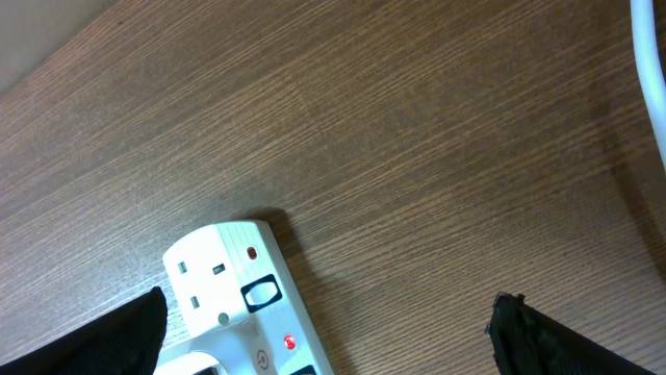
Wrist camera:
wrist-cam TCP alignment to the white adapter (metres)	0.039 left, then 0.068 down
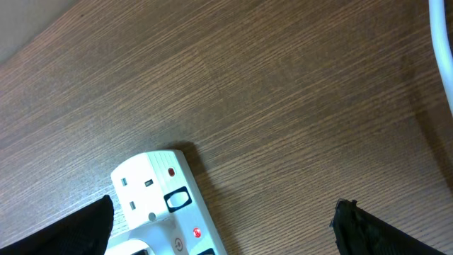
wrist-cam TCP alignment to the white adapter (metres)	0.039 left, then 0.067 down
